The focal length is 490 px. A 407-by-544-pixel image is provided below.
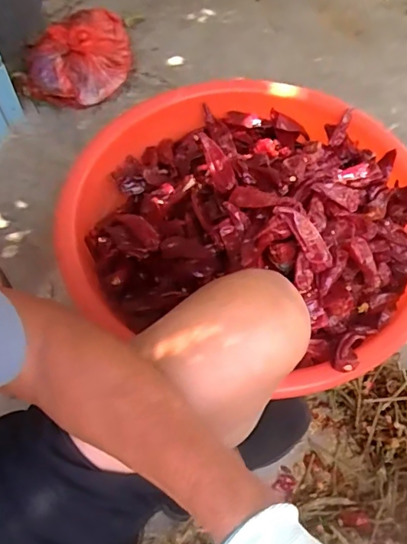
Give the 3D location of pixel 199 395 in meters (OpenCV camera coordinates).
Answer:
(-0.003, 0.095, 0.377)

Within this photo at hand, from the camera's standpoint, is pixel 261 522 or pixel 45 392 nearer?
pixel 261 522

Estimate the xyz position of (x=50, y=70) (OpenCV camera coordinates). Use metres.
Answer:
(-0.334, -0.439, 1.092)

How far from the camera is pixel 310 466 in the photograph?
2.512ft

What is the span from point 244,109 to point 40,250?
46.9 centimetres

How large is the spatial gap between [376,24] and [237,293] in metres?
1.14

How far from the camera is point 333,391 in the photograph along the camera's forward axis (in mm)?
815

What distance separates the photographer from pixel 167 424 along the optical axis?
1.009 ft

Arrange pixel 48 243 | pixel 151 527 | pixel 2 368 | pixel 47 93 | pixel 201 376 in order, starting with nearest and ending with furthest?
pixel 2 368 → pixel 201 376 → pixel 151 527 → pixel 48 243 → pixel 47 93

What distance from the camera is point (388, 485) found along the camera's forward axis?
2.339 feet

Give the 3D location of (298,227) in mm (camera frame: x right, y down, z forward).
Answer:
(116, -54, 590)

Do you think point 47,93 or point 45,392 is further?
point 47,93

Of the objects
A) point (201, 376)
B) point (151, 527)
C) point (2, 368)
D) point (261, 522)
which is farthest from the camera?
point (151, 527)

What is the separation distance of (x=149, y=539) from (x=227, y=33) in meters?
1.08

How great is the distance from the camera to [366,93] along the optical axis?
3.642 ft

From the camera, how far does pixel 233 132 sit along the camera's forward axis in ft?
2.93

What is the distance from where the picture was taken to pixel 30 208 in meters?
1.01

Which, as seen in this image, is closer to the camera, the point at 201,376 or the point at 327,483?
the point at 201,376

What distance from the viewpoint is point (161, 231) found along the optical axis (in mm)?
697

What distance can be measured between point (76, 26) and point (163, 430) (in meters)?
1.01

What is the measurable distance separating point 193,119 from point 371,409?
22.88 inches

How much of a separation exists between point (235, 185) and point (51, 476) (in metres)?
0.41

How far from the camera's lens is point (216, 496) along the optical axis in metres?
0.28
